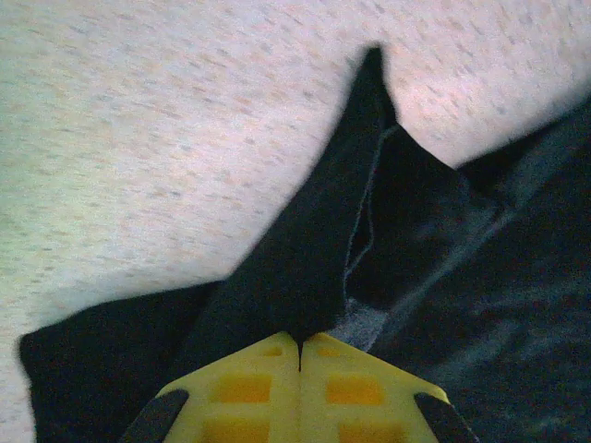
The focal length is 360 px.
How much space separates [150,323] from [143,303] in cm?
1.3

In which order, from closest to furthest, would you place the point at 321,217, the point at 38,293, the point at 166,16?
the point at 321,217 < the point at 166,16 < the point at 38,293

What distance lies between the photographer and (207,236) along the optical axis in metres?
0.20

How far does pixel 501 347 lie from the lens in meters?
0.18

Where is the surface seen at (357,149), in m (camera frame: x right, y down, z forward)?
(0.030, -0.035, 0.172)

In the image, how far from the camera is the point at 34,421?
0.721 feet

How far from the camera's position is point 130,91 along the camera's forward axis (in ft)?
0.66

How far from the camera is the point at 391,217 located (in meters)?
0.18

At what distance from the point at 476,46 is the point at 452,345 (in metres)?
0.15

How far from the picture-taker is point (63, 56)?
20.3 cm

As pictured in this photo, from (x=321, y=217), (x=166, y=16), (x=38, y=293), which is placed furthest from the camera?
(x=38, y=293)

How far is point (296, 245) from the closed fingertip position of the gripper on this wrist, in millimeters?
76

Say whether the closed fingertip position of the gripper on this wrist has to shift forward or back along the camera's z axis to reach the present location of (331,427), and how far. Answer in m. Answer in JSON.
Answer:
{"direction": "back", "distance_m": 0.037}

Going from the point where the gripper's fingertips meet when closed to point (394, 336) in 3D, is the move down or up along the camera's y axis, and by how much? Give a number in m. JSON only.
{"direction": "down", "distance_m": 0.027}

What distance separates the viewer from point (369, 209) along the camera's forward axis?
181mm

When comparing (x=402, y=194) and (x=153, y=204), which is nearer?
(x=402, y=194)

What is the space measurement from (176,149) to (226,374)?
156 millimetres

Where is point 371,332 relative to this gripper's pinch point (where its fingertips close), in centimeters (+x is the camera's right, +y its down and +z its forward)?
(3.7, 2.2, 8.6)

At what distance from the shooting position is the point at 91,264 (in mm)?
212

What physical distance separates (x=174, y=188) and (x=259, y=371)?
15.2 centimetres

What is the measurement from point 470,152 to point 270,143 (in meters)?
0.10

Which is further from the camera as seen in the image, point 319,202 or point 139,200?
point 139,200

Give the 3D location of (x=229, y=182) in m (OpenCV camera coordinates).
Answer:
(-0.036, -0.021, 0.197)

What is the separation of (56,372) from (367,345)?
0.19m

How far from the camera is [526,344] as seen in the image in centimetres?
18.3

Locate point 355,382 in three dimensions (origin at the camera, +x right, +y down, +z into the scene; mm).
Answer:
(12, 32, 70)

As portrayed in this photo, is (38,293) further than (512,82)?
Yes
